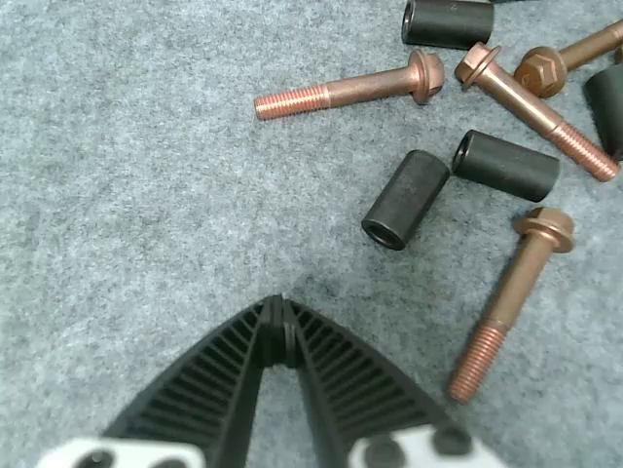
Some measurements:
**Question:** For this image, determine the depth of the point at (433, 355).
**Answer:** 155 mm

**Question:** What depth does the camera see the point at (380, 423) at?
**Answer:** 82 mm

**Question:** Depth comparison between the point at (266, 310) and the point at (264, 107): which is farther?
**Answer:** the point at (264, 107)

**Question:** Estimate the camera's range to the point at (290, 224).
**Answer:** 166 mm

**Question:** Compute the norm of the vector from the point at (412, 215) to the point at (433, 355).
**Answer:** 49 mm

**Question:** The point at (412, 215) — depth?
**Answer:** 153 mm

**Question:** What's the camera depth reading for the point at (271, 199)?
**Answer:** 169 mm

